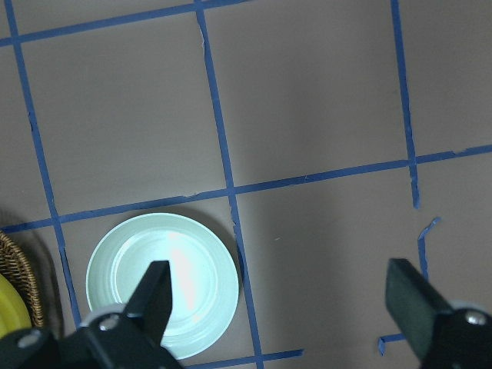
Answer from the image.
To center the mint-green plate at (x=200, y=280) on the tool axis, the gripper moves 8.8 cm left and 15.7 cm down.
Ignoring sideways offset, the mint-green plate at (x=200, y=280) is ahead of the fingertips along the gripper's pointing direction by 29.5 cm.
